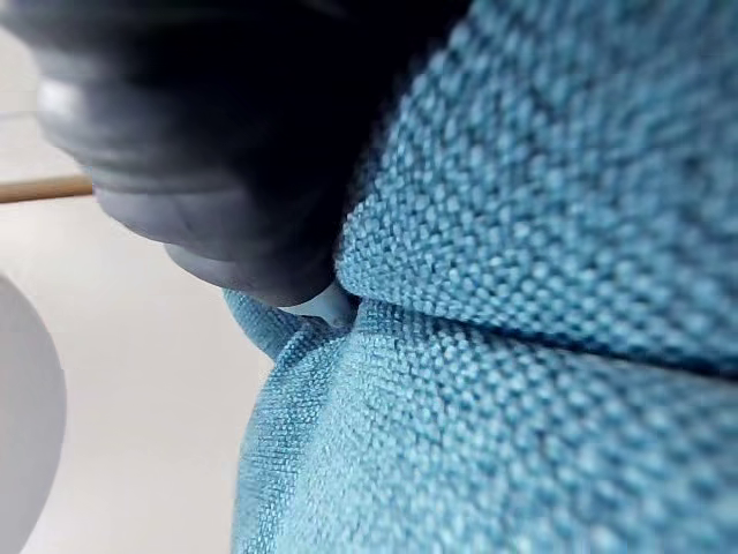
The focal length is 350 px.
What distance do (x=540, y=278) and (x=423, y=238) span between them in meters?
0.02

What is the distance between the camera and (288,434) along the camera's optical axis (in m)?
0.10

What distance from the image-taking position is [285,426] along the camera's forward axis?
0.10 meters

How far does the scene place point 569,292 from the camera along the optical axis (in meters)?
0.05

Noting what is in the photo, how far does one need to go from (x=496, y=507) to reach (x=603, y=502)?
1.4 cm

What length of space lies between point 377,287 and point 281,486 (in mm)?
63

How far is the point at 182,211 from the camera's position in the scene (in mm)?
60

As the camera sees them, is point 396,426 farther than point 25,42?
Yes

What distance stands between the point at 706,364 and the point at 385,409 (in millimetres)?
49

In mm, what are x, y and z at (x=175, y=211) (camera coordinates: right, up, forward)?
(-32, 14, 60)

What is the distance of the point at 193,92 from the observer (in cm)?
4.6

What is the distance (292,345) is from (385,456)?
5.4cm

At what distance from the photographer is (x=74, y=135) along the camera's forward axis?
51mm

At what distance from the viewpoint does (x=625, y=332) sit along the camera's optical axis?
0.05m

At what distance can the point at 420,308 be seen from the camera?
66mm

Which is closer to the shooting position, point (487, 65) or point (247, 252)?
point (487, 65)

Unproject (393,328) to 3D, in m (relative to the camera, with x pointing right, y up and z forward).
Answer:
(0.007, -0.008, 0.073)

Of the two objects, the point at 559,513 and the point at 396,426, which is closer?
the point at 559,513

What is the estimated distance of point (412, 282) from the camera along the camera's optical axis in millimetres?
62

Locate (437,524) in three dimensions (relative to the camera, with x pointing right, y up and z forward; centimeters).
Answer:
(1.2, -3.7, 5.5)
